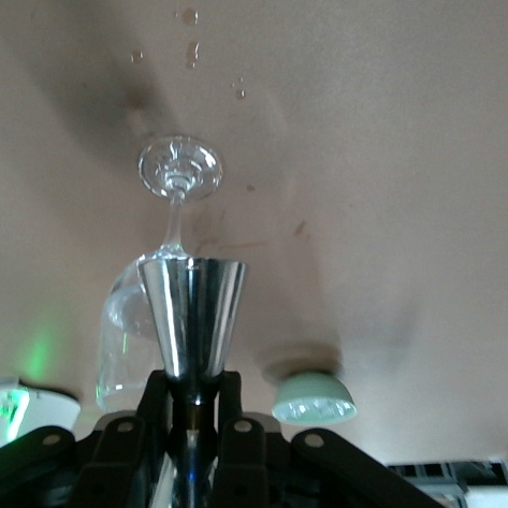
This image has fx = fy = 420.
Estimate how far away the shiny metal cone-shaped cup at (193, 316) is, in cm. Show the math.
Physical size ≈ 5.1 cm
Opposite edges: (193, 258), (193, 403)
Size in the image = 403 - 258 = 145 px
Depth = focal length · physical size / size in the image = 420 · 5.1 / 145 = 14.8 cm
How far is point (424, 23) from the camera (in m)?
0.252
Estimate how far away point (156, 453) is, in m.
0.130
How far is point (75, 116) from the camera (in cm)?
30.9
